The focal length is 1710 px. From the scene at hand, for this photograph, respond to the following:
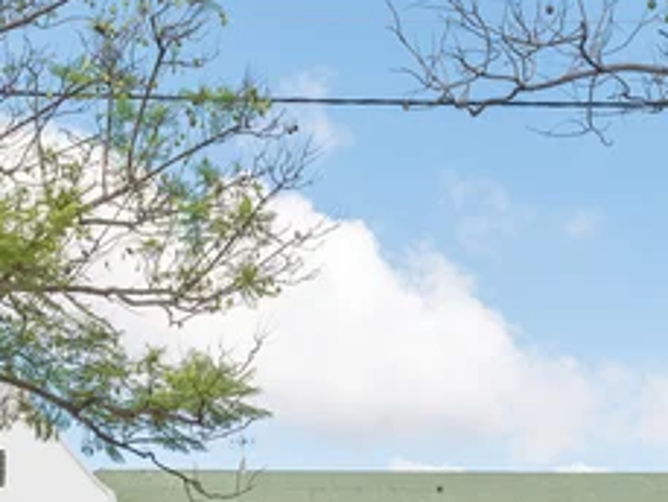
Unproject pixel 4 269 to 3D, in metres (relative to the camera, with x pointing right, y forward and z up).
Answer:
(-2.35, 12.45, -0.14)

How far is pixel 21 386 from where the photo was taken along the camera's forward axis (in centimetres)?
1410

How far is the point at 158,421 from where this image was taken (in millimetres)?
14173

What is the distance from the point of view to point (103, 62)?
43.7ft

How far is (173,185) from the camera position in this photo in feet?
44.4

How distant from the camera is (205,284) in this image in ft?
44.7

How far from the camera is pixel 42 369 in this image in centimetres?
1425

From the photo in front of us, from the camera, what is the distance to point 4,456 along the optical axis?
3186 centimetres

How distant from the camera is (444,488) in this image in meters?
35.8

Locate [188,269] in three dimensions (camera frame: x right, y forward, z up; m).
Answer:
(-1.14, 13.57, -0.15)

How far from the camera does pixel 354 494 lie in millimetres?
35528
